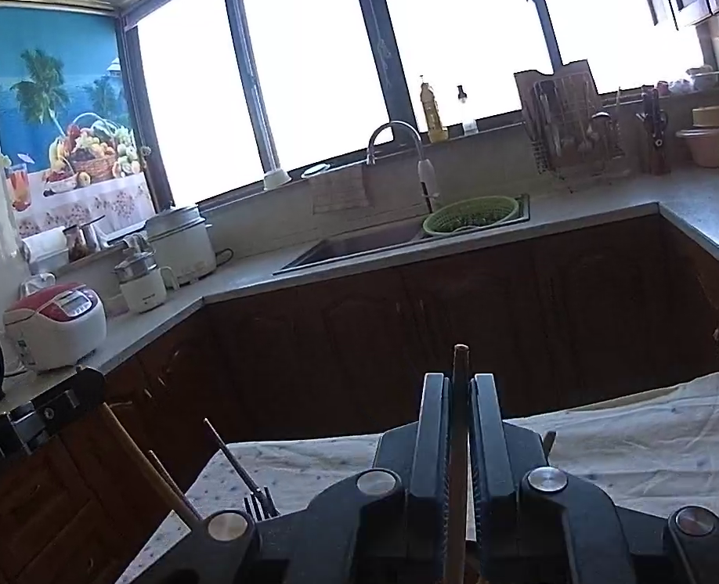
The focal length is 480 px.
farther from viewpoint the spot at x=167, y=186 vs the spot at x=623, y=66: The spot at x=167, y=186.
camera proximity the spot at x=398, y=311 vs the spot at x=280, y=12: The spot at x=398, y=311.
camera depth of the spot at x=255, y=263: 1.9m.
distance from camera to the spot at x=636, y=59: 1.5m.
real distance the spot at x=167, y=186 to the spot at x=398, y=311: 1.6m.
